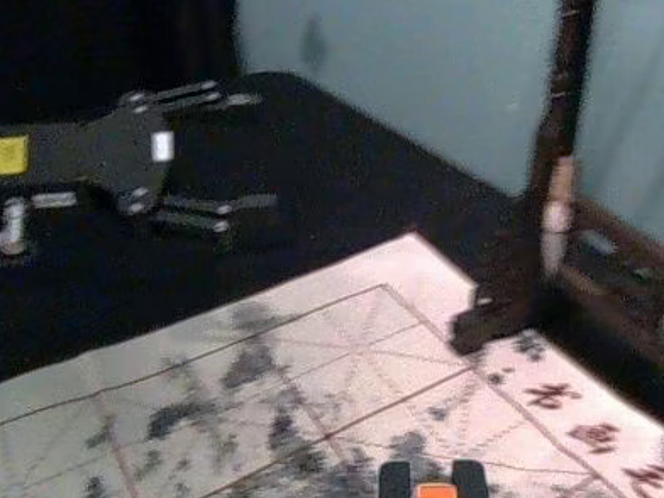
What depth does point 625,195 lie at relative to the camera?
451 millimetres

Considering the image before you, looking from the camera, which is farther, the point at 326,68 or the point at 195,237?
the point at 326,68

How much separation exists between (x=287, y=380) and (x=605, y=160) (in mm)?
268

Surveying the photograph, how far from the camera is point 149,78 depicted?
95.5 centimetres

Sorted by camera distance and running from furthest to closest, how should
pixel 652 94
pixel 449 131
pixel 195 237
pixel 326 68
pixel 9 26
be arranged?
pixel 9 26, pixel 326 68, pixel 449 131, pixel 652 94, pixel 195 237

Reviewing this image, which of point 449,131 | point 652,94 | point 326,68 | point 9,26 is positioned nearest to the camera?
point 652,94

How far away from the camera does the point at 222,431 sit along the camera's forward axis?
36.7 centimetres

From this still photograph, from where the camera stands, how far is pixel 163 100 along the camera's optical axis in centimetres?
39.1

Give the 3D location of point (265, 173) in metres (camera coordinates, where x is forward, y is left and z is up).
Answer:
(0.620, 0.059, 0.068)

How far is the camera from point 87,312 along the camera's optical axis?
0.461 meters

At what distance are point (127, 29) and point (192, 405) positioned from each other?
2.195ft

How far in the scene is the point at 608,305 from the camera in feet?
1.102

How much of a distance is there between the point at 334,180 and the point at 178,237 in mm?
271

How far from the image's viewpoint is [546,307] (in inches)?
16.07

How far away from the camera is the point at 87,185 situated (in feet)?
1.139

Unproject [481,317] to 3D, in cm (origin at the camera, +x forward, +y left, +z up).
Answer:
(39.4, -9.0, -4.1)

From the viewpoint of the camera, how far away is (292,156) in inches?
25.39

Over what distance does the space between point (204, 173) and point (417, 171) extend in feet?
0.639

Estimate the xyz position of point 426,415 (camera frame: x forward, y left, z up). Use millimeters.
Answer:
(363, -52, -92)

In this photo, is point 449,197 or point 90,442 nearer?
point 90,442

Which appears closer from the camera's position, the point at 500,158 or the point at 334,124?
the point at 500,158

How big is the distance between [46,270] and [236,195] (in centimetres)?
16.1

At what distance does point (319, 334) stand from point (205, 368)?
0.072 meters
